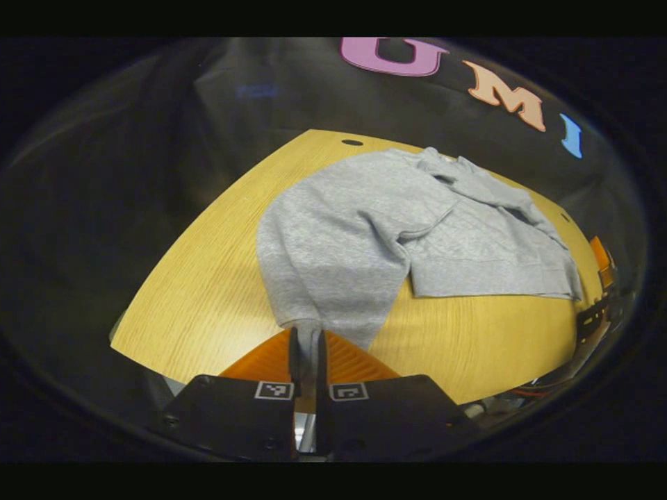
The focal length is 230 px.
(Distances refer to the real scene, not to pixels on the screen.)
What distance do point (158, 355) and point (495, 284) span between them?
328mm

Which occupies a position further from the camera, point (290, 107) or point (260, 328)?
point (290, 107)

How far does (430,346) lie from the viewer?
0.15 m

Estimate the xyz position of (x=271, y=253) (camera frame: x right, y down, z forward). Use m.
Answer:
(-0.054, 0.004, 0.189)

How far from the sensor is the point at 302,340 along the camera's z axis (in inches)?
5.03

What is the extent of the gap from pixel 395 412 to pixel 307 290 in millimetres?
124

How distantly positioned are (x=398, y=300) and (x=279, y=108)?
0.69 m

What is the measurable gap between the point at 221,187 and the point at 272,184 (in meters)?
0.53

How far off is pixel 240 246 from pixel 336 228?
0.10 meters

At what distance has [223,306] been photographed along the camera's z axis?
6.19 inches

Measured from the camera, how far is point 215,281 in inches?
6.80

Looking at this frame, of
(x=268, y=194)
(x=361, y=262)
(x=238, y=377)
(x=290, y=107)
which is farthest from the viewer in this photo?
(x=290, y=107)

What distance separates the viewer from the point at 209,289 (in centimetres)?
16.6

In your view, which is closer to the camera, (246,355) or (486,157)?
(246,355)

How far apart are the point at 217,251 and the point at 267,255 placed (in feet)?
0.19

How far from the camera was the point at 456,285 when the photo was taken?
0.19m

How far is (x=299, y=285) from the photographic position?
0.17m

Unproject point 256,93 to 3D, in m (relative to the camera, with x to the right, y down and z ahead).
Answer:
(-0.214, -0.537, 0.477)

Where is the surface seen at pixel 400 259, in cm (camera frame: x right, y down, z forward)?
(6.1, 0.9, 19.5)

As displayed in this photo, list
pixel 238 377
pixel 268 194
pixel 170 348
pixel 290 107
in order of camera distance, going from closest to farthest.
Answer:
1. pixel 238 377
2. pixel 170 348
3. pixel 268 194
4. pixel 290 107

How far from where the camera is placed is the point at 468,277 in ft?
0.65

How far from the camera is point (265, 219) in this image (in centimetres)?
22.5

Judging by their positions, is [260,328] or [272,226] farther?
[272,226]
